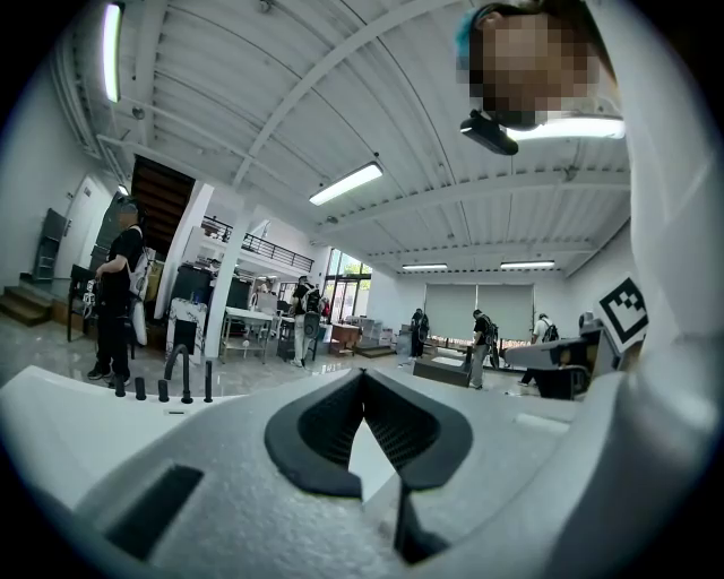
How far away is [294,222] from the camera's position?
10.653 ft

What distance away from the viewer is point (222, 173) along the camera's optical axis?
6.599ft

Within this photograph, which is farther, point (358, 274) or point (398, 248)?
point (358, 274)

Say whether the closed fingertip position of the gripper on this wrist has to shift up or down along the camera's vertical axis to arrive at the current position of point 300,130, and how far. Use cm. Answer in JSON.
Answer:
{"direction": "up", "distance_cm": 179.0}

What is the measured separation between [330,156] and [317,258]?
446.1 centimetres

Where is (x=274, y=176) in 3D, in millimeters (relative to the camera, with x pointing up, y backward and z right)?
(1702, -2279, -1398)

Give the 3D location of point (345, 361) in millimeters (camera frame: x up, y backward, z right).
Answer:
(-1785, -3748, -395)

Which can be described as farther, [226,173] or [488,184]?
[226,173]

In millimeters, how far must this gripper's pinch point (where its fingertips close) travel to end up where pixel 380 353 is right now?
5150

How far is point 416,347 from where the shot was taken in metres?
4.72

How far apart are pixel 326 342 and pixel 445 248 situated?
12.167 ft

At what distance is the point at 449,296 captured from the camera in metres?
4.94

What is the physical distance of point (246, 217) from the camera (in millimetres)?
2482

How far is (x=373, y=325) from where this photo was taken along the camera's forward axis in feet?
18.41

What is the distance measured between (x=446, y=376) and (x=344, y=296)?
15.671 feet

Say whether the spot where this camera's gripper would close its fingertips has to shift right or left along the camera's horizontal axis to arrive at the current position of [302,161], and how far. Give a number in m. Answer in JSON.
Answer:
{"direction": "left", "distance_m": 0.817}

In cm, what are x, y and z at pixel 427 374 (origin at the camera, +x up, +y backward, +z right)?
(-79.4, -134.5, 56.2)

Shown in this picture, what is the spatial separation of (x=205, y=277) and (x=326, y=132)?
2.72 meters

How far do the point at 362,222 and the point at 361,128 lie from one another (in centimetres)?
160.5

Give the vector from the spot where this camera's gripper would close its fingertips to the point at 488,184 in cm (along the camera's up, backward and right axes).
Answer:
(127.8, -154.5, 153.4)

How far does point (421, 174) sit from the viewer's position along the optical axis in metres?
1.92

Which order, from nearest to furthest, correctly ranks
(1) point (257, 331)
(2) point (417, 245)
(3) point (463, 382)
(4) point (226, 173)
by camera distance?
(3) point (463, 382), (4) point (226, 173), (1) point (257, 331), (2) point (417, 245)

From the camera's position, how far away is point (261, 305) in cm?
325.3

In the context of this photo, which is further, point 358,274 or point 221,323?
point 358,274

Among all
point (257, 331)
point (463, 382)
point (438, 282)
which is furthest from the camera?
point (438, 282)

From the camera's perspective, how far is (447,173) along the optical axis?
1785 mm

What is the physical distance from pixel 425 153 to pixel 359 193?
120.3cm
